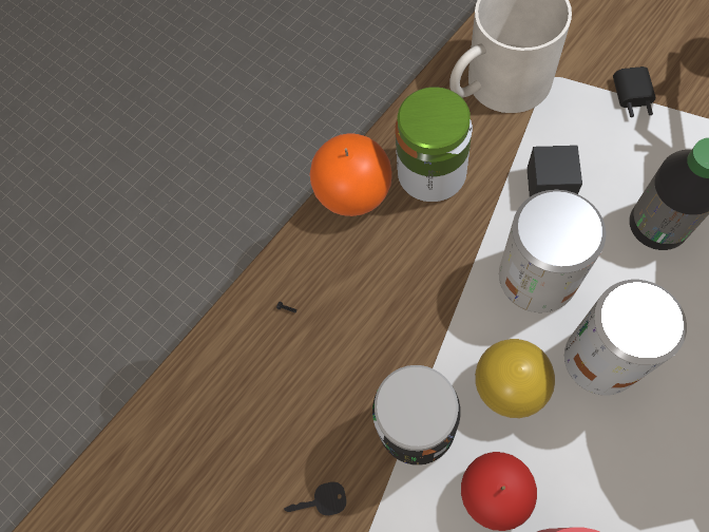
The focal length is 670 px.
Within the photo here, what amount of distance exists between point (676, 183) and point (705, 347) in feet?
0.515

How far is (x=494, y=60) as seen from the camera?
63.8 cm

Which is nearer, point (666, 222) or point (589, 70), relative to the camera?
point (666, 222)

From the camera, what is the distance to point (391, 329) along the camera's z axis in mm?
627

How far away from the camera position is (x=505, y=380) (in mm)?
535

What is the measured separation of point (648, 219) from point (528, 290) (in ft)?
0.446

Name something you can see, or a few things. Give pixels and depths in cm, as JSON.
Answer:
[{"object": "cube", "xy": [554, 169], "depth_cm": 62.6}, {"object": "bottle", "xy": [682, 194], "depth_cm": 54.7}, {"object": "can", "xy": [550, 249], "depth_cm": 52.4}, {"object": "key", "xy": [324, 499], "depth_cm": 57.3}]

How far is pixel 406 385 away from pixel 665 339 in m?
0.191

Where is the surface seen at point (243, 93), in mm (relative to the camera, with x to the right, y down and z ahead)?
(-262, -406, 1575)

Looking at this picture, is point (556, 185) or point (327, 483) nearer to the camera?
point (327, 483)

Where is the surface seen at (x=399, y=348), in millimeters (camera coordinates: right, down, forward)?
(42, 77, 620)

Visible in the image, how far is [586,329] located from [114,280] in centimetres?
113.9

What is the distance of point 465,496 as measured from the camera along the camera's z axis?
0.528 m

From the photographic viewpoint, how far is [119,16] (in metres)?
1.699

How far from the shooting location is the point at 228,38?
1.640 m

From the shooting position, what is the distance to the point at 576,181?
0.619 m

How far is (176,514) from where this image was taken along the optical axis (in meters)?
0.583

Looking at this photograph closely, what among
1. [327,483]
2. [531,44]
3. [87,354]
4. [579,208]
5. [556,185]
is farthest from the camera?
[87,354]
